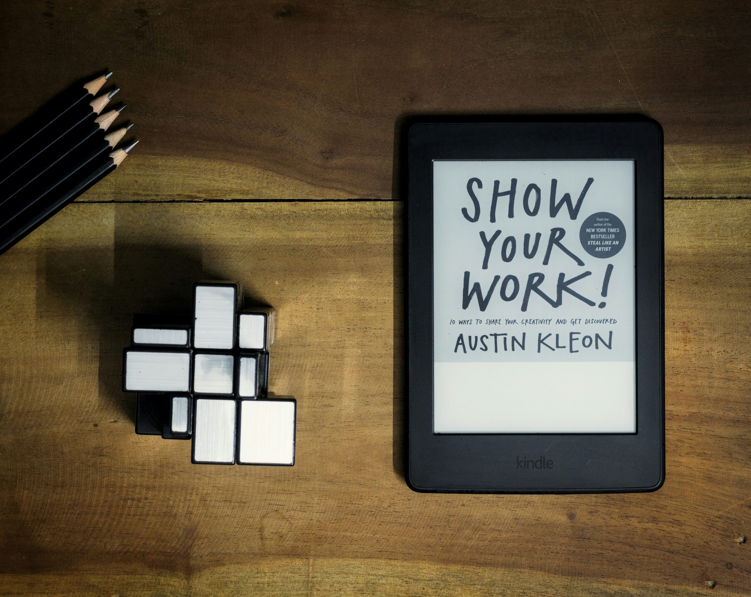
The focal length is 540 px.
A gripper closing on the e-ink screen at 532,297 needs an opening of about 9.1 centimeters.
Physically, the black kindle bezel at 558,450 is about 16.9 centimeters in length.
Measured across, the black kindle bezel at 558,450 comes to 11.4 centimeters.
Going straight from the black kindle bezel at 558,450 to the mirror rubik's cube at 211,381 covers 15.7 centimeters.
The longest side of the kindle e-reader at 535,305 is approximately 16.8 centimeters.
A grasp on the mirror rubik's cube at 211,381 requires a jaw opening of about 7.0 centimeters.
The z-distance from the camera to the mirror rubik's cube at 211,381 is 22.0 centimeters.
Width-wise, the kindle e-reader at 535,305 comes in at 11.4 centimeters.
